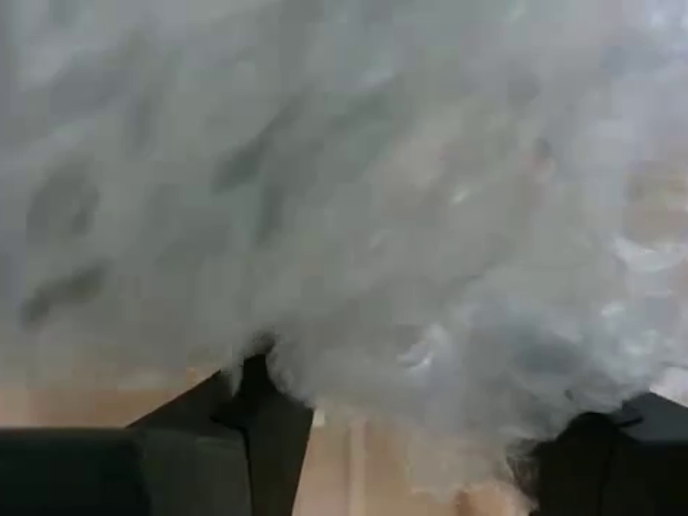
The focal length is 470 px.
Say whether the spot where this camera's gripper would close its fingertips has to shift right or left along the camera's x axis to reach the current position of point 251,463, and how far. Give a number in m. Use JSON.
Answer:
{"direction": "left", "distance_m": 0.028}

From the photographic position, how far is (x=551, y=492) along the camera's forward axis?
2.88 inches

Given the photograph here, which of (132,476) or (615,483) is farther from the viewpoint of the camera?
(615,483)

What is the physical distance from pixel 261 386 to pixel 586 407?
0.047m

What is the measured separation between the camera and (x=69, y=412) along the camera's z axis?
12.3 cm

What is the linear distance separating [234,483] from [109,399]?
0.284 feet

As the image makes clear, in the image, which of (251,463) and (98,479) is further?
(251,463)

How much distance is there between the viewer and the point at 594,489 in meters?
0.062

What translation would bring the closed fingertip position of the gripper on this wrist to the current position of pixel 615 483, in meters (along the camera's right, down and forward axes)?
(0.018, 0.010, -0.051)

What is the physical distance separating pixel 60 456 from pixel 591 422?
0.204ft

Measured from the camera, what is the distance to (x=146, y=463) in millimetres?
36

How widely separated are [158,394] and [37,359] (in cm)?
3.2

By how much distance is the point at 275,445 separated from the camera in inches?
2.76

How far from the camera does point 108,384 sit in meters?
0.126

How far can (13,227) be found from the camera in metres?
0.130

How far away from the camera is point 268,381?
0.233 ft

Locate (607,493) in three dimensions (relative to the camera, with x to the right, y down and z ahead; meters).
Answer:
(0.035, 0.031, 0.059)

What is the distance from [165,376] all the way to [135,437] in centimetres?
9.8

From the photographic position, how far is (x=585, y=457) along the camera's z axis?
6.3 cm

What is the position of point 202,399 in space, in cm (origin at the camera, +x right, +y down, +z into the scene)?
(-1.9, 2.0, 6.5)

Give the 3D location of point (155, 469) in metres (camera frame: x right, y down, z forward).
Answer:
(-0.015, 0.017, 0.037)

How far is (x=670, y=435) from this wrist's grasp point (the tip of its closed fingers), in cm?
5.9
